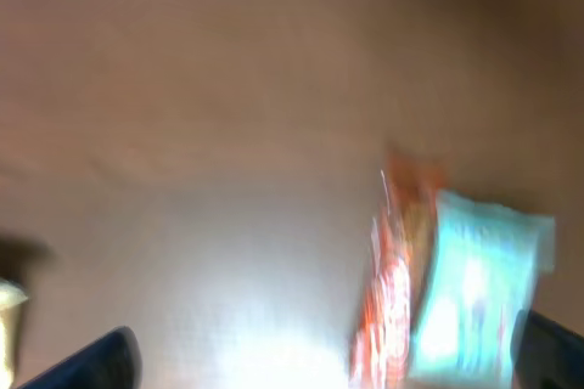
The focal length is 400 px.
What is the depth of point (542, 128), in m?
0.30
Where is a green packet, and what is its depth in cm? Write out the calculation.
Pixel: (493, 240)
Endpoints: (428, 285), (527, 309)
Size in the image = √((527 − 428)² + (309 − 285)²) = 102 px
Actual size ≈ 7.7 cm
Distance from the camera = focal length × actual size ÷ size in the image = 400 × 7.7 ÷ 102 = 30.2 cm
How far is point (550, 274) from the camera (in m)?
0.32
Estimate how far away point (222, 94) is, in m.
0.30
